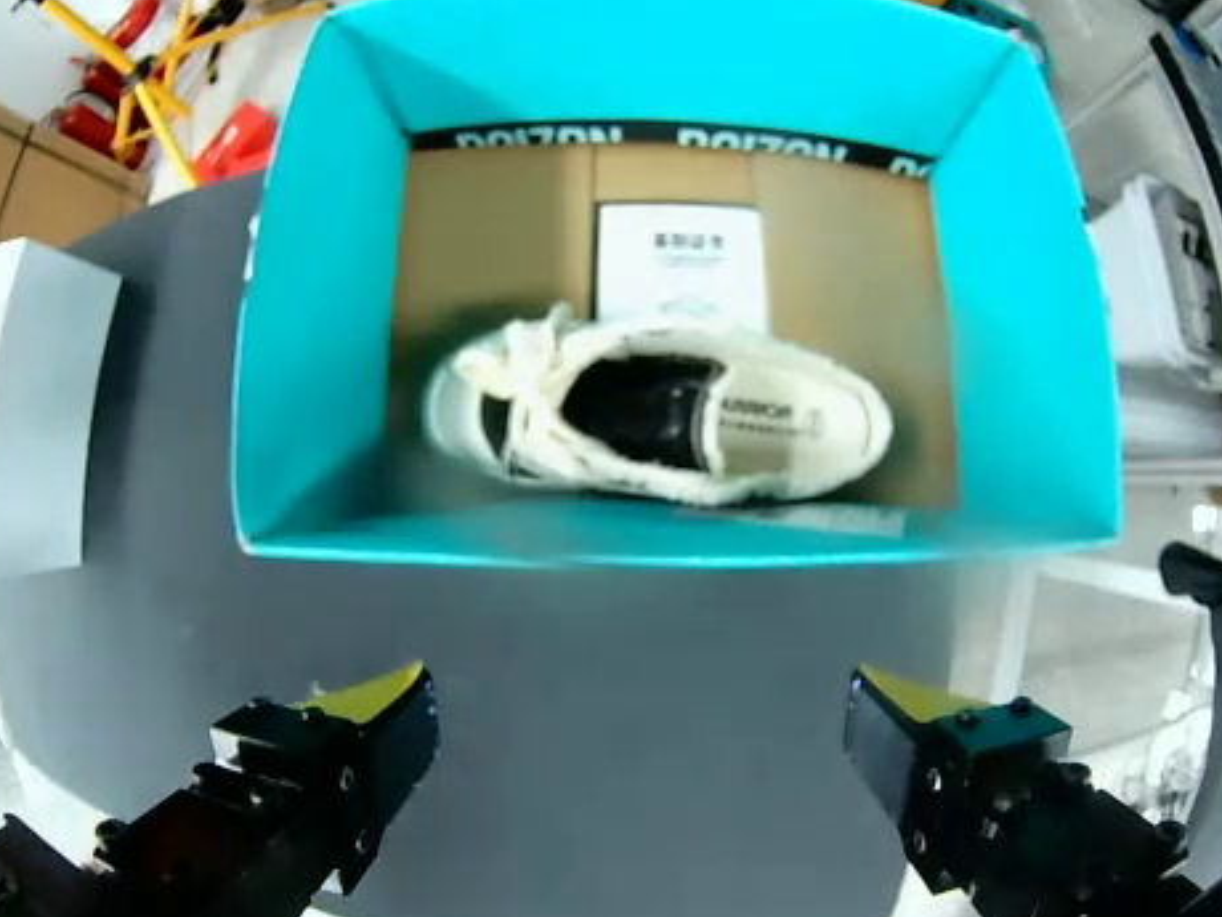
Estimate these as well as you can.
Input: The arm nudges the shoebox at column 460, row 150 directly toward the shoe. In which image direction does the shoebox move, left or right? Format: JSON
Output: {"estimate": "right"}
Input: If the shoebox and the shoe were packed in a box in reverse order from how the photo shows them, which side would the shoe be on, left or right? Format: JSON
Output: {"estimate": "left"}
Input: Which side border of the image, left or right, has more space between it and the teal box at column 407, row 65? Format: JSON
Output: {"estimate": "right"}
